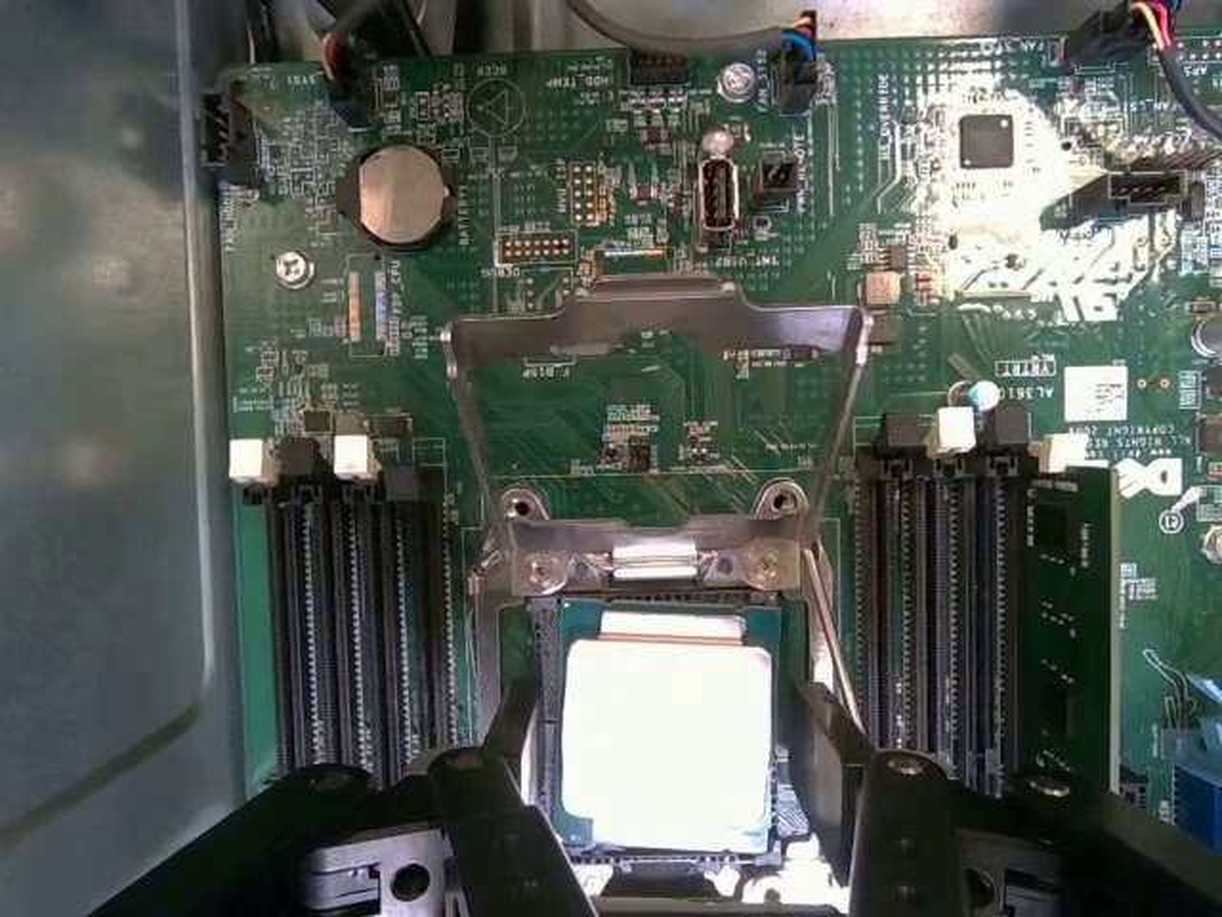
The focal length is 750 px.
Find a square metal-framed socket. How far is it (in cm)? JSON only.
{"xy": [659, 562], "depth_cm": 15.7}
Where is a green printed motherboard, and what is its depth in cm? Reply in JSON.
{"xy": [631, 411], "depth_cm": 16.2}
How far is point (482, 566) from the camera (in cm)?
16.0
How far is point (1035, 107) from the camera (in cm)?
15.7
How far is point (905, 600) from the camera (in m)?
0.159
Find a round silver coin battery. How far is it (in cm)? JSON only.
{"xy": [394, 193], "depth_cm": 15.6}
